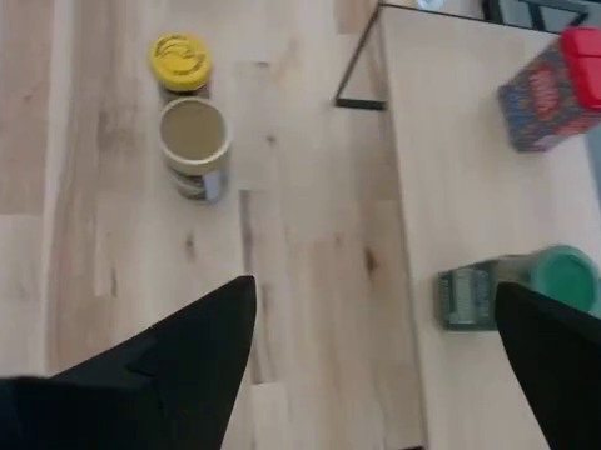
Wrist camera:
> For the point at column 352, row 426 and the point at column 518, row 216, whose distance to the camera is larger? Format: JSON
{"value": "point at column 352, row 426"}
> Camera-to-point at column 392, row 428 range? Answer in cm. Roughly is fine. Format: JSON
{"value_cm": 40}
> Judging from the image, how far is the point at column 219, row 374 from the point at column 352, row 426? Answer in cm. Roughly is fine. Format: JSON
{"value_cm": 36}
